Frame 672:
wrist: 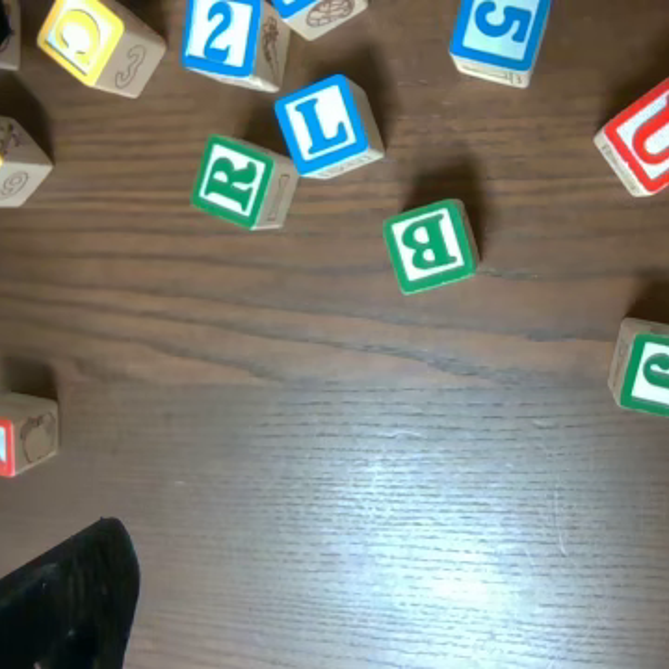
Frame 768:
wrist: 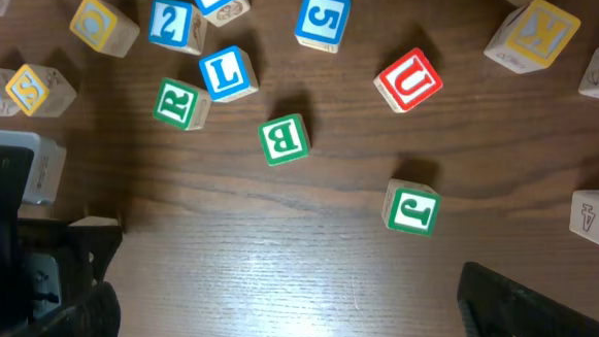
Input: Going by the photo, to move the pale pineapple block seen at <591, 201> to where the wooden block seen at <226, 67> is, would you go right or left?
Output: left
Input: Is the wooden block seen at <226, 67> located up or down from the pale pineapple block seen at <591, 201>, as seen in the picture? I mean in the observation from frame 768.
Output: up
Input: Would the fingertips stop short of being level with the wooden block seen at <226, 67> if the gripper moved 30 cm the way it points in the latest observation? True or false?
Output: false
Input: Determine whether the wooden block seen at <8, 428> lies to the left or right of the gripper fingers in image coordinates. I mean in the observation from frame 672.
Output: left
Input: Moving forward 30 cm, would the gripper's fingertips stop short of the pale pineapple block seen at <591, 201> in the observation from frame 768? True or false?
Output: false
